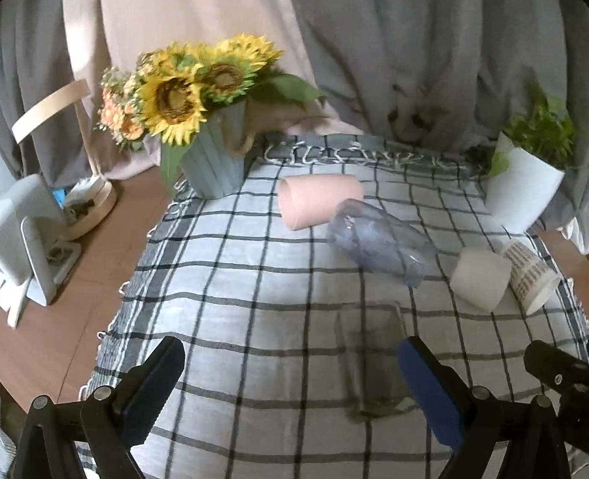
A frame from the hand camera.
Would you say the pink cup at (318,201) is behind the checked cloth at (252,299), depth-wise, from the camera's view? Yes or no? Answer: Yes
Depth to the sunflower pot at (214,162), please. In cm, please. Answer: Close to 38.2 cm.
How far apart, point to point, are the checked cloth at (252,299) and the sunflower pot at (214,162) (cm)? Answer: Looks like 22.4 cm.
Tell me how far into the scene the plain white cup at (481,279) sits, measured from the camera. In cm, please. Answer: Its depth is about 23.2 cm.
